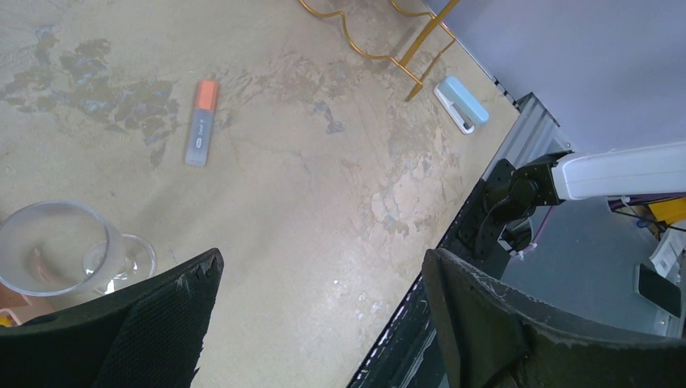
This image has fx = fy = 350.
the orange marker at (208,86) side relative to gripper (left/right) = Left.
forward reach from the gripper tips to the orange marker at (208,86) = 12.8in.
